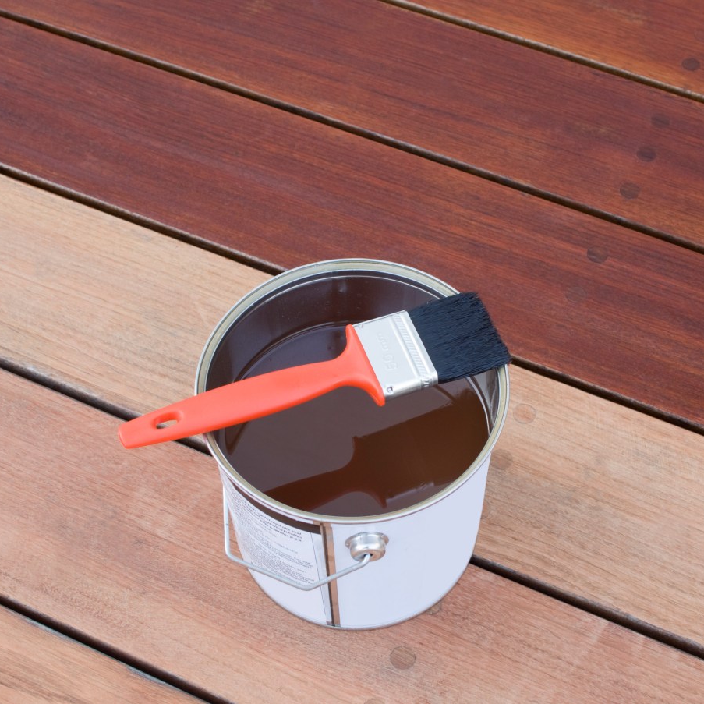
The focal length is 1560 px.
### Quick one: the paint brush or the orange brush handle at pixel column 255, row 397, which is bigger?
the paint brush

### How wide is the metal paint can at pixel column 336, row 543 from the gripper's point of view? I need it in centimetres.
15.2 centimeters

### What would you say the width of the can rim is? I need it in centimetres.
15.8 centimeters

